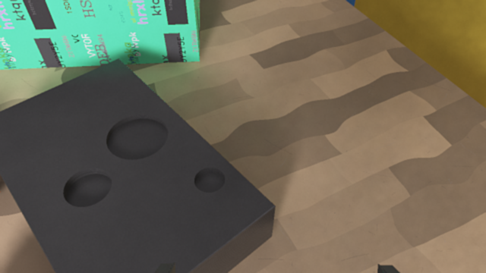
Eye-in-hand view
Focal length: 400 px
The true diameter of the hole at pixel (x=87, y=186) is 28 mm.
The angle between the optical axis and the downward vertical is 42°.
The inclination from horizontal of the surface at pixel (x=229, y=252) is 90°.
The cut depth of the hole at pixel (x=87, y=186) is 6 mm.
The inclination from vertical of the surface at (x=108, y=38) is 0°.
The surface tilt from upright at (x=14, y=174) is 90°.
